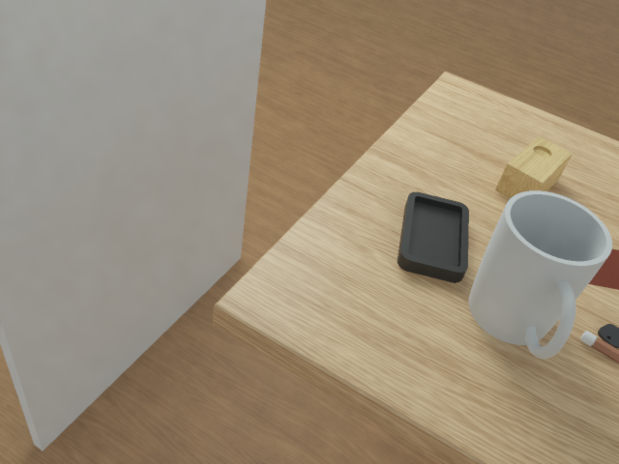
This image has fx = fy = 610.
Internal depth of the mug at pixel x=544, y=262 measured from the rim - 4.1 inches
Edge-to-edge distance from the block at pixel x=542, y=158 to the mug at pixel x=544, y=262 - 4.9 inches
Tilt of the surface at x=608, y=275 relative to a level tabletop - 11°
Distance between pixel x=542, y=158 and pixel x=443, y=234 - 6.8 inches
